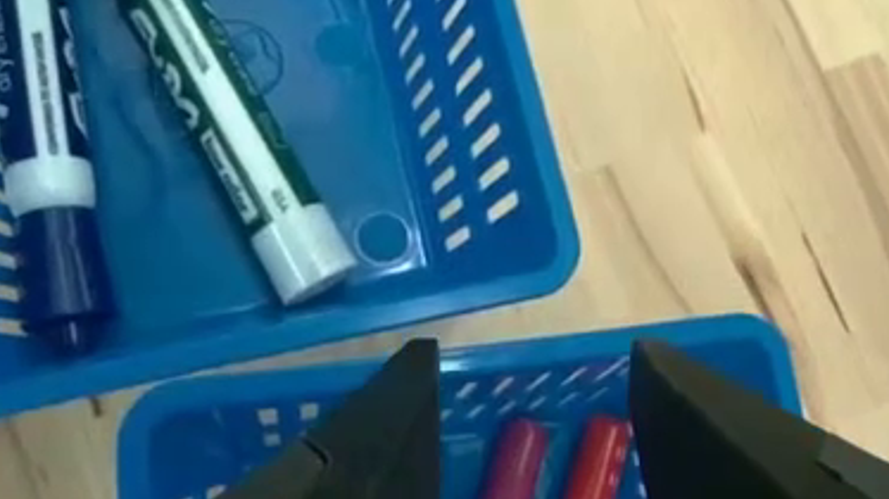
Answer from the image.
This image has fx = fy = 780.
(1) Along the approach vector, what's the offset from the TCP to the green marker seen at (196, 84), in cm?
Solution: 7.1 centimetres
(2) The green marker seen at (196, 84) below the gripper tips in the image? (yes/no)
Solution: no
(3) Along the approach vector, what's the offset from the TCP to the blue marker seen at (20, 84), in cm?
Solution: 6.1 centimetres
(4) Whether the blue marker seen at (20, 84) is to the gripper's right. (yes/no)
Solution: no
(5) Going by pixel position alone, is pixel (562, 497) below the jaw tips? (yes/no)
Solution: yes
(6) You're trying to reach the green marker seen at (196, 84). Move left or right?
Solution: left
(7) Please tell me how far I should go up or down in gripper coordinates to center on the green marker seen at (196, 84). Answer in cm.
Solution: 2.8 centimetres up
